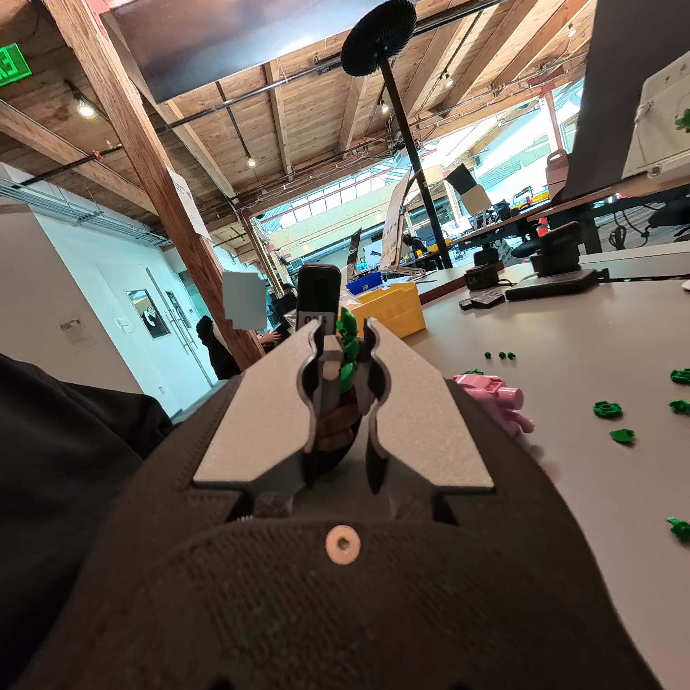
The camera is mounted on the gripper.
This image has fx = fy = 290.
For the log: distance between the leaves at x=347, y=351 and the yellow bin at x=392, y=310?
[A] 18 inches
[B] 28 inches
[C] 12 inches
A
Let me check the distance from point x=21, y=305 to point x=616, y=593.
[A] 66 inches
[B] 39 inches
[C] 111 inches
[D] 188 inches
D
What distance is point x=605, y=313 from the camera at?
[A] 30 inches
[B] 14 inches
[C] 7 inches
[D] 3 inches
B
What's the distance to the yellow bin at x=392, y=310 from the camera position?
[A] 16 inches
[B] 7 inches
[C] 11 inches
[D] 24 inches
D
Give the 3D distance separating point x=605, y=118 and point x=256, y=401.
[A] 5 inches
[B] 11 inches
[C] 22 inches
C
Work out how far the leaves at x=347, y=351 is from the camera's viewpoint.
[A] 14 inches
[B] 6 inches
B
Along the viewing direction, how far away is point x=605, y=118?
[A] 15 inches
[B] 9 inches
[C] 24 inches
A
